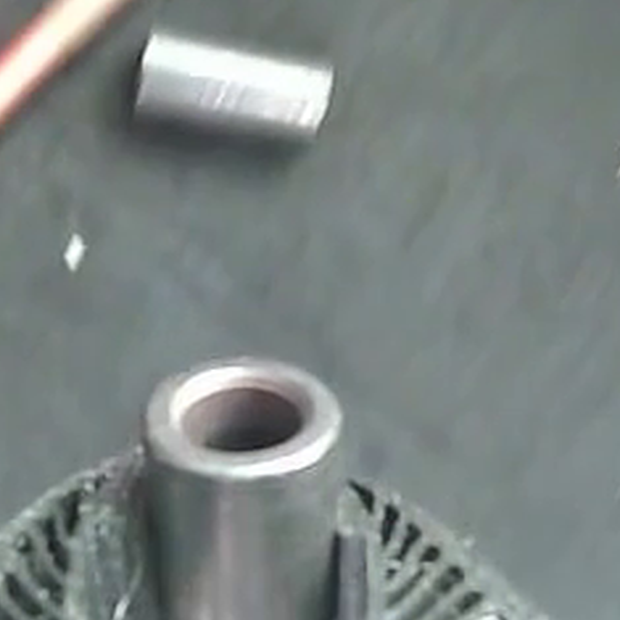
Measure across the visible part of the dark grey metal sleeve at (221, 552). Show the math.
True size ≈ 1.9 cm
Edges: (149, 552), (339, 552)
Size in pixels = 339 − 149 = 190 px
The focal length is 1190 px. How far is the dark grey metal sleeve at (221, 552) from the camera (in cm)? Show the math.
Distance from the camera = focal length × true size / size in pixels = 1190 × 1.9 / 190 = 11.9 cm
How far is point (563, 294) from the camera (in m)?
0.26
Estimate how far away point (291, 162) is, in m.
0.25
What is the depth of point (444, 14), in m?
0.26
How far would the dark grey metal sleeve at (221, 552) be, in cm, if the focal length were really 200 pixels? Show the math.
Distance from the camera = focal length × true size / size in pixels = 200 × 1.9 / 190 = 2.0 cm
